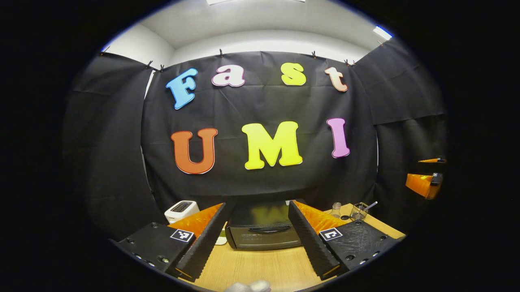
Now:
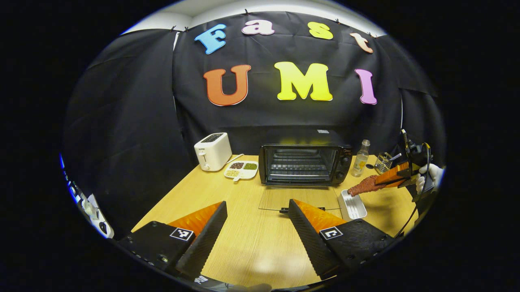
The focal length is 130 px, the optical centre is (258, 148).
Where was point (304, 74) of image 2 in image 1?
[272, 137]
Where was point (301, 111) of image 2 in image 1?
[270, 178]
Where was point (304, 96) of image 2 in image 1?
[272, 163]
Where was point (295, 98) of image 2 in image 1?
[263, 167]
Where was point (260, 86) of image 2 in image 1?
[227, 153]
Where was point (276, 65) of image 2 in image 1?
[243, 128]
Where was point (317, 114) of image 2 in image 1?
[287, 179]
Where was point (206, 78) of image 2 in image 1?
[173, 141]
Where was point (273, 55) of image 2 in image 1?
[241, 115]
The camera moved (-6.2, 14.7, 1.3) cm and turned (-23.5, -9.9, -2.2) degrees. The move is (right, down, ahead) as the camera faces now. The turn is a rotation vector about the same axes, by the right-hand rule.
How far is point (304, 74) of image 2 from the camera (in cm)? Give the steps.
Match in image 1: (272, 137)
Lens distortion: too large to triangulate
Estimated depth ≈ 61.5 cm
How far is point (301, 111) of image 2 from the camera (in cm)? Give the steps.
Match in image 1: (270, 178)
Lens distortion: too large to triangulate
Estimated depth ≈ 70.0 cm
